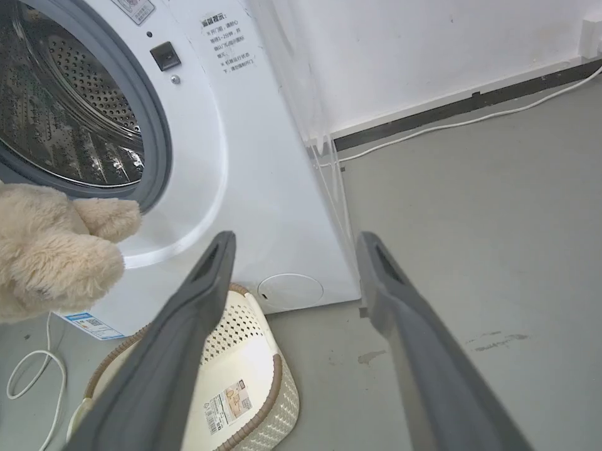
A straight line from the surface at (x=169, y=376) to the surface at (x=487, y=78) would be thirty-eight inches long.
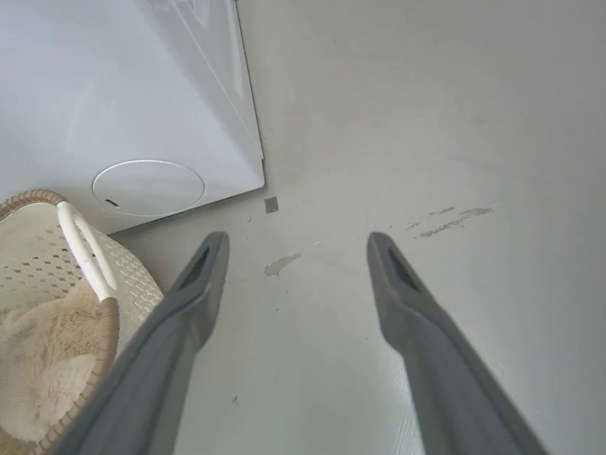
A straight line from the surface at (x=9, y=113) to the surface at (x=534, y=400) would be nineteen inches long.
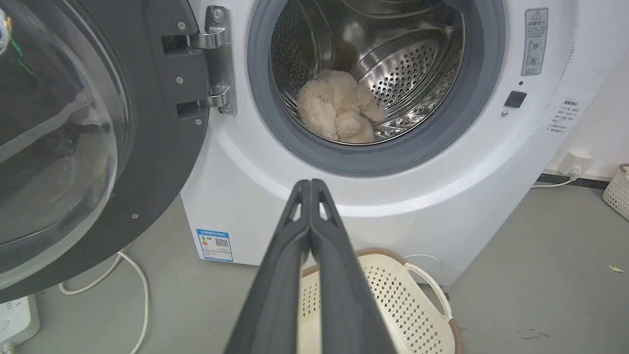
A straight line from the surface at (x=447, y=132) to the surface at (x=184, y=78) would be fourteen inches long.
